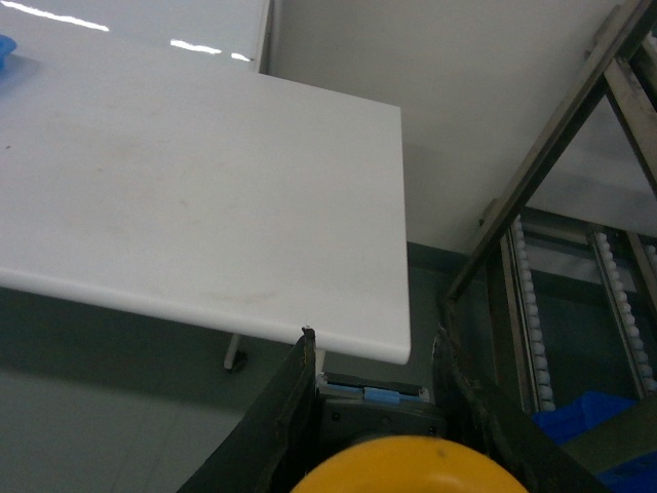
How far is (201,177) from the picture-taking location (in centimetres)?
49.0

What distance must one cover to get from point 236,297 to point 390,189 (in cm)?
26.5

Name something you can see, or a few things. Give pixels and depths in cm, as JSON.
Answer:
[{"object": "metal roller rack", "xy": [529, 307], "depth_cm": 106.0}, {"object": "yellow button", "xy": [406, 470], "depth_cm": 5.9}]

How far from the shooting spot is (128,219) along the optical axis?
1.390 ft

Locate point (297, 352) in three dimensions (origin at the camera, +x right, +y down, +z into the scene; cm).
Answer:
(-0.8, 1.9, 8.5)

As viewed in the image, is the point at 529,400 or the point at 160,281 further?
the point at 529,400

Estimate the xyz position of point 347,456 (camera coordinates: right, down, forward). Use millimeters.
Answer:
(2, 29, 62)

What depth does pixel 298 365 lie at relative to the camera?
8.2 cm

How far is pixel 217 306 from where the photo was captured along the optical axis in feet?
1.231

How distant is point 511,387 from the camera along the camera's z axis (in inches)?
37.72

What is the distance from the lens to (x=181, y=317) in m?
0.371

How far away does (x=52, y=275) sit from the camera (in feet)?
1.192

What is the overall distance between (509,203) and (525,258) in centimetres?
19.3

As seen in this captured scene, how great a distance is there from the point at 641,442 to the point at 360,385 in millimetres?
613

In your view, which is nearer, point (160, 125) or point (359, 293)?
point (359, 293)

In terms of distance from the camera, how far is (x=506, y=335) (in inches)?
40.36

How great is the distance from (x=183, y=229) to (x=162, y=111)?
0.757ft

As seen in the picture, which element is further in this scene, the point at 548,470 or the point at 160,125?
the point at 160,125
